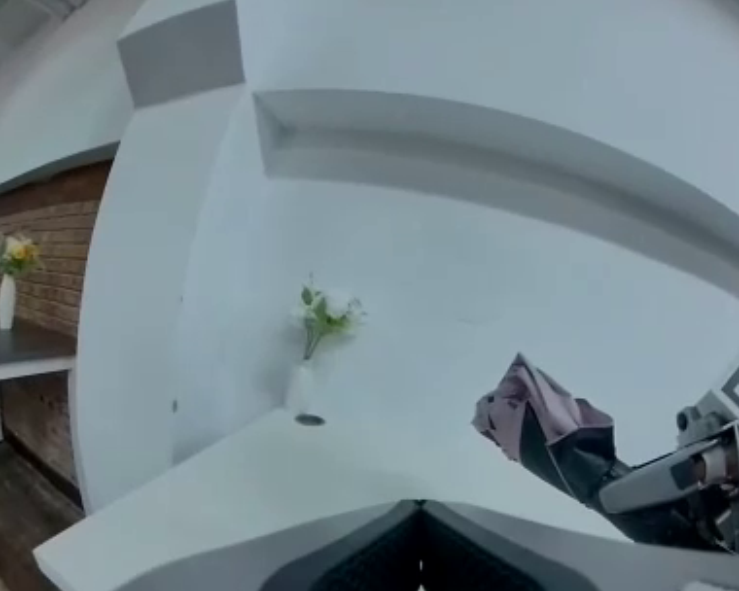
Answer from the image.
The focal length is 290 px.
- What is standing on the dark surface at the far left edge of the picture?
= A white vase of flowers
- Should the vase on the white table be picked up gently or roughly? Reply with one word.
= Gently
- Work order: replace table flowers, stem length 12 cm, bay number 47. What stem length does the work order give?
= The work order gives a stem length of 12 cm.
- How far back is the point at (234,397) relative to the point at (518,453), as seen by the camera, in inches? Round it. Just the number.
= 20
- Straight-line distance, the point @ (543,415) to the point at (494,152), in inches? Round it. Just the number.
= 28
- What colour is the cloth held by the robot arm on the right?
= The cloth is a dusty pink.
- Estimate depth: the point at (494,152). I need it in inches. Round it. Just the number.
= 27
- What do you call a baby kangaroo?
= A joey
